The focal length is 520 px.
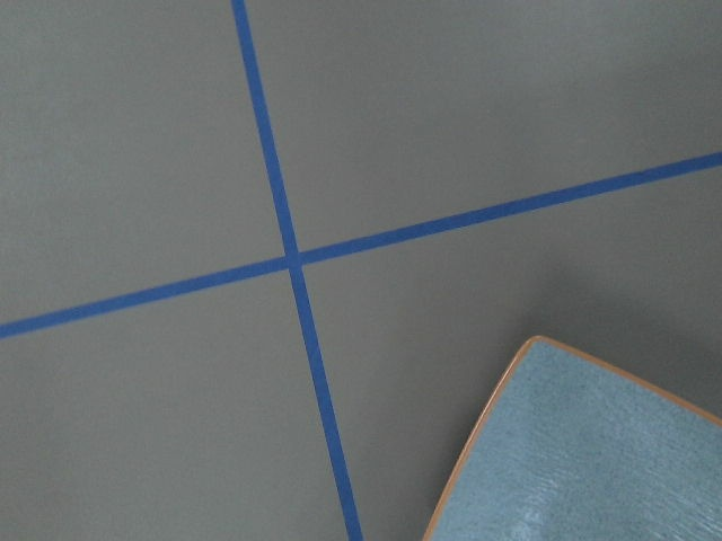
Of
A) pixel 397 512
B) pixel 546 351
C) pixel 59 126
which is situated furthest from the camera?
pixel 59 126

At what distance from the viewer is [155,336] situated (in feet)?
1.29

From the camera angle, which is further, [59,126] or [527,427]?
[59,126]

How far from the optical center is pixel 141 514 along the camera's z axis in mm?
383

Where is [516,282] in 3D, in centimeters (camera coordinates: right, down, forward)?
(11.6, 0.7, 39.3)

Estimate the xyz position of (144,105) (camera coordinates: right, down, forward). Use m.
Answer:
(-0.168, -0.130, 0.407)

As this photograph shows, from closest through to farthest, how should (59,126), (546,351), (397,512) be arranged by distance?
1. (546,351)
2. (397,512)
3. (59,126)

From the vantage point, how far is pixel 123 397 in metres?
0.39

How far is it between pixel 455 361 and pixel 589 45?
0.27 meters

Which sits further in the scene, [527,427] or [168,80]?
[168,80]

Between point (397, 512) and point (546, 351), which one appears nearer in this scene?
point (546, 351)

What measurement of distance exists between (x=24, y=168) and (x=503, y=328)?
387mm

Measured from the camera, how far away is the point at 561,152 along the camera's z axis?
0.40m

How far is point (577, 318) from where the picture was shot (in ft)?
1.28

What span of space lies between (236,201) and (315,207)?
6.1 cm

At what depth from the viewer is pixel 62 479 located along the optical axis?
0.39 metres

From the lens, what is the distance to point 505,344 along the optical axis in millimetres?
389

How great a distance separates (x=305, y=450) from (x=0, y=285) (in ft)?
0.86

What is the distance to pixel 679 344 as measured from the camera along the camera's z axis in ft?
1.27

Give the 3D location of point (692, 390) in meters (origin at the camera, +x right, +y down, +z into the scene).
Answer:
(0.244, 0.087, 0.385)

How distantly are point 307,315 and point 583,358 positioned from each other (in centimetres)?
19.2

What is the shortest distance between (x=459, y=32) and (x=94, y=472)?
0.43 m

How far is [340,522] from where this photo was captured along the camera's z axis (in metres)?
0.38
